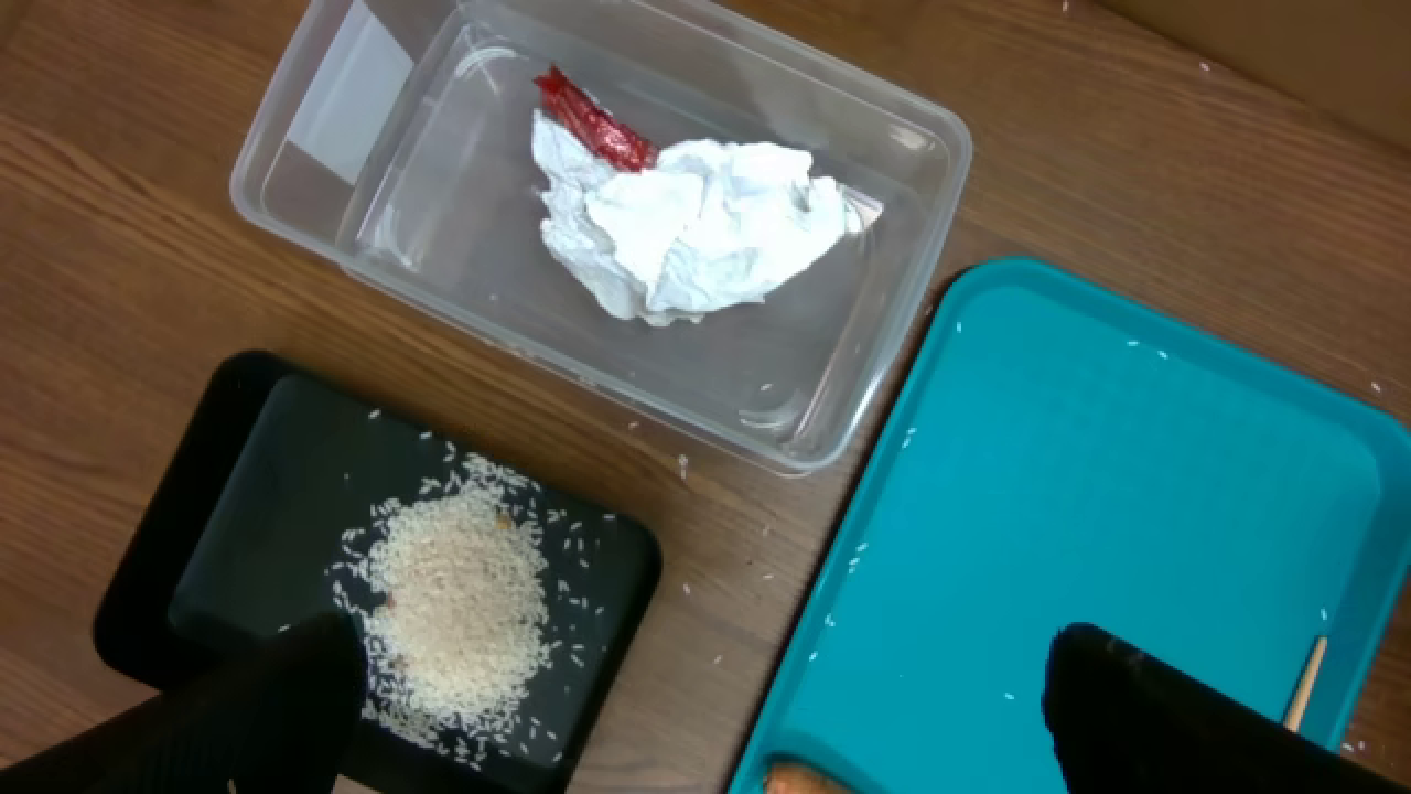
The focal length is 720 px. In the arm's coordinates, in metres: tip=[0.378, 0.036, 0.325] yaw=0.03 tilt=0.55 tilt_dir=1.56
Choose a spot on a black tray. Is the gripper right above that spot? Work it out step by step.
Black tray: pixel (292, 459)
Where the gripper would land: (689, 505)
Gap right in the image ≈ -0.236 m
Gap up in the image ≈ 0.023 m
Image right, in the arm's axes = (cos(yaw), sin(yaw)) = (cos(0.03), sin(0.03)) = (1.000, 0.030)
Image up, in the arm's axes = (-sin(yaw), cos(yaw)) = (-0.030, 1.000)
Move = gap right * image right + gap up * image up = -0.236 * (1.000, 0.030) + 0.023 * (-0.030, 1.000) = (-0.237, 0.016) m
Target = tip + move = (0.378, 0.036) + (-0.237, 0.016) = (0.141, 0.052) m
Length of the move = sqrt((-0.237)^2 + 0.016^2) = 0.238 m
Lined up (within 0.02 m)? 0.238 >= 0.02, so no
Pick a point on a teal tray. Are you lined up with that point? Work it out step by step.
Teal tray: pixel (1125, 481)
Where the gripper would land: (689, 505)
Gap right in the image ≈ 0.259 m
Gap up in the image ≈ 0.016 m
Image right, in the arm's axes = (cos(yaw), sin(yaw)) = (cos(0.03), sin(0.03)) = (1.000, 0.030)
Image up, in the arm's axes = (-sin(yaw), cos(yaw)) = (-0.030, 1.000)
Move = gap right * image right + gap up * image up = 0.259 * (1.000, 0.030) + 0.016 * (-0.030, 1.000) = (0.259, 0.024) m
Target = tip + move = (0.378, 0.036) + (0.259, 0.024) = (0.637, 0.060) m
Length of the move = sqrt(0.259^2 + 0.024^2) = 0.260 m
Lined up (within 0.02 m)? 0.260 >= 0.02, so no
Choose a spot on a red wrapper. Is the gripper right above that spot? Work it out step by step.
Red wrapper: pixel (609, 140)
Where the gripper would land: (689, 505)
Gap right in the image ≈ -0.047 m
Gap up in the image ≈ 0.201 m
Image right, in the arm's axes = (cos(yaw), sin(yaw)) = (cos(0.03), sin(0.03)) = (1.000, 0.030)
Image up, in the arm's axes = (-sin(yaw), cos(yaw)) = (-0.030, 1.000)
Move = gap right * image right + gap up * image up = -0.047 * (1.000, 0.030) + 0.201 * (-0.030, 1.000) = (-0.053, 0.200) m
Target = tip + move = (0.378, 0.036) + (-0.053, 0.200) = (0.325, 0.236) m
Length of the move = sqrt((-0.053)^2 + 0.200^2) = 0.207 m
Lined up (within 0.02 m)? 0.207 >= 0.02, so no
